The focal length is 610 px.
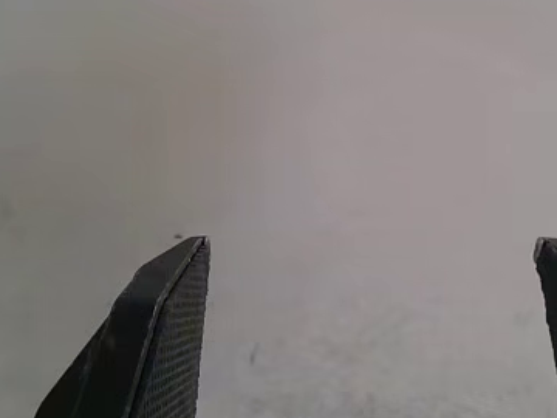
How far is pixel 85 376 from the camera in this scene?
0.244ft

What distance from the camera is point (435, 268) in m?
0.220

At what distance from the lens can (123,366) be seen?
0.075m

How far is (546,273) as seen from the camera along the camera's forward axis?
3.96 inches

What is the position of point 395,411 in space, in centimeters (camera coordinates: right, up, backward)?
(3.5, -6.0, -18.4)

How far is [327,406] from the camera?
18.6 cm

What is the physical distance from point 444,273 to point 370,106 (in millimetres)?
104

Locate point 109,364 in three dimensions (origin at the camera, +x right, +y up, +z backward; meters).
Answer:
(-0.020, -0.018, -0.075)

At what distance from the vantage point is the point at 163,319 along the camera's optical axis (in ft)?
0.270

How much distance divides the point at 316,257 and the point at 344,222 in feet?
0.069

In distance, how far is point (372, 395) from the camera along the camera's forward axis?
18.8cm

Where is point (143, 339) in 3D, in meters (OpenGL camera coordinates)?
(-0.017, -0.016, -0.078)

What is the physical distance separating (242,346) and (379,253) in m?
0.062

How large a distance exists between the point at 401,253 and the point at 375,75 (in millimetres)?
123

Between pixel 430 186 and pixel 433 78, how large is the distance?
0.282ft

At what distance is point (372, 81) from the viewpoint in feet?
1.013

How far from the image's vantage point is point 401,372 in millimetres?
193
